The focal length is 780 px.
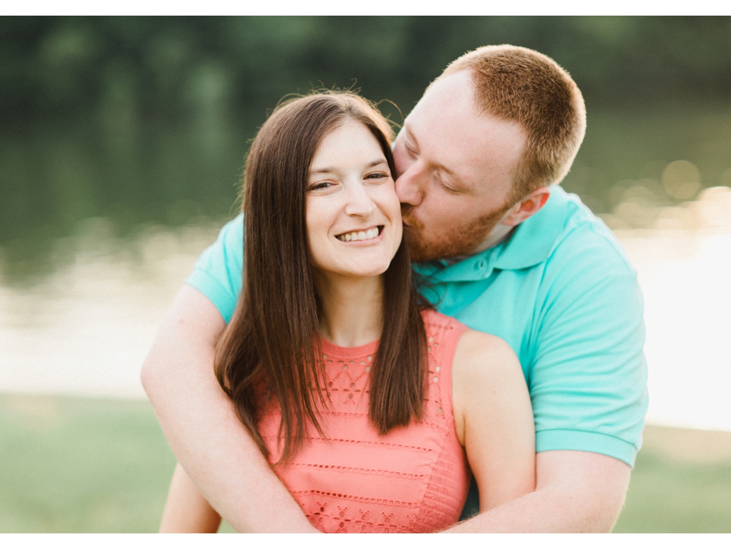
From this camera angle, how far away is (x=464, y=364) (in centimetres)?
245

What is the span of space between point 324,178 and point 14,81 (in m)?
20.1

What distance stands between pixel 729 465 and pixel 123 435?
13.4 feet

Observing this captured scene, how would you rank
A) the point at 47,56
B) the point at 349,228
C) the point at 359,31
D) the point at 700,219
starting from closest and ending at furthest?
the point at 349,228 < the point at 700,219 < the point at 47,56 < the point at 359,31

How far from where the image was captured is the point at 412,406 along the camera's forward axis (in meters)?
2.39

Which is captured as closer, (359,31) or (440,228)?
(440,228)

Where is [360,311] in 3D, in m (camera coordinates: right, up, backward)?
(-0.02, -0.12, -2.59)

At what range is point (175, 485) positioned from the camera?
285cm

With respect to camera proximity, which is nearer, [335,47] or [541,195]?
[541,195]

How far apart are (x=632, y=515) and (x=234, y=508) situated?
287cm

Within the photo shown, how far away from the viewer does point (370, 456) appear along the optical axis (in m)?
2.37

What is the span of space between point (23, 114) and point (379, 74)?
12.7 meters

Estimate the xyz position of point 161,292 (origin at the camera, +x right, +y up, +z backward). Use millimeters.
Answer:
(-2692, -235, -10296)

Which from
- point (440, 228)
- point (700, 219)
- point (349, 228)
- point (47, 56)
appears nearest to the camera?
point (349, 228)

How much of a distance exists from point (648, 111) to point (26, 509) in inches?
1148

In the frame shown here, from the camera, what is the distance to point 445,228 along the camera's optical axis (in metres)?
2.91

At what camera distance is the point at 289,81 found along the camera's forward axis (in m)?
25.3

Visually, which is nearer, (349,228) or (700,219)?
(349,228)

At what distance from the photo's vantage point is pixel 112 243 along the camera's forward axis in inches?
550

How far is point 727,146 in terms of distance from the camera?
2009 cm

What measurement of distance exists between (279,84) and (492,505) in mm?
24787

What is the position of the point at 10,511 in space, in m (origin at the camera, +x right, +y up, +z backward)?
(-2.12, -1.42, -4.68)

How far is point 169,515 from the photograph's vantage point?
9.25 feet
